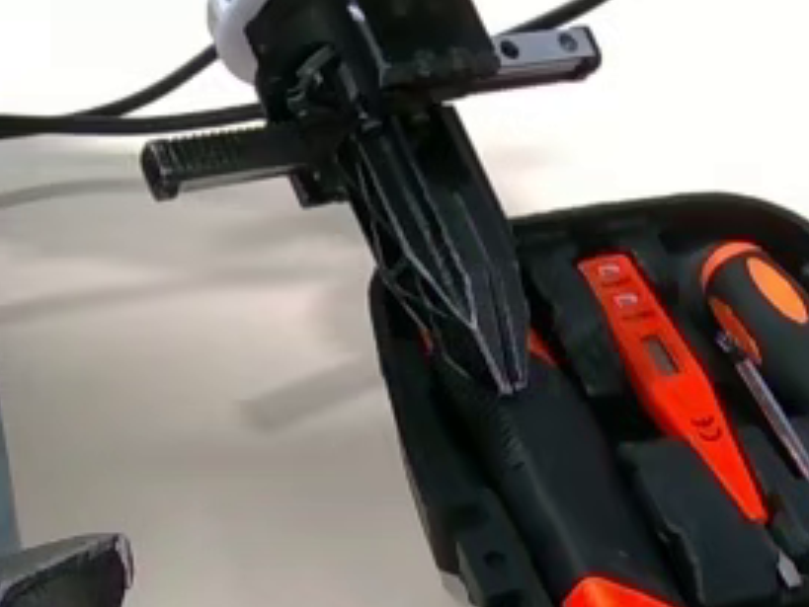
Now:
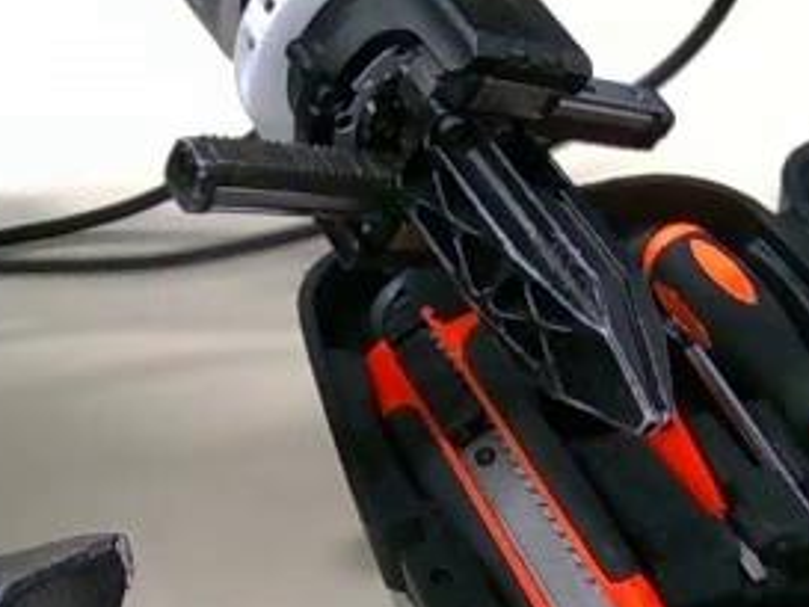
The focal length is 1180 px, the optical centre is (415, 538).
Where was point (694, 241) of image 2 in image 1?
[751, 259]
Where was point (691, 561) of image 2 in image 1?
[730, 563]
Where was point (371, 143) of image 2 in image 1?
moved
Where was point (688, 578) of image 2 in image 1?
[725, 580]
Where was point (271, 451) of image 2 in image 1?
[331, 432]
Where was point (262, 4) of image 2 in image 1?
moved
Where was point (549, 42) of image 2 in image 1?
moved
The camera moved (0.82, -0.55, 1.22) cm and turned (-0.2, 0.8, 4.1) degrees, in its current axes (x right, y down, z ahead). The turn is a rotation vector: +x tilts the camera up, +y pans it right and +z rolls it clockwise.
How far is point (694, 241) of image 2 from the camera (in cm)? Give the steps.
Match in image 1: (751, 259)
Lens distortion: small
With the camera's turn undone = (751, 259) rotated by (0.2, -0.8, -4.1) degrees = (713, 233)
Disparity in x = 713 - 694 = 19 px
Pixels from centre = 713 - 415 = 298 px
Depth = (focal length · move right - pixels from centre · move ahead) / disparity = (1180 · 0.82 - 298 · 1.22) / 19 = (967.6 - 363.56) / 19 = 604.04 / 19 = 31.8 cm
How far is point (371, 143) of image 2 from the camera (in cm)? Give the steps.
Match in image 1: it moved, so can't triangulate
Depth by eye ≈ 23.8 cm
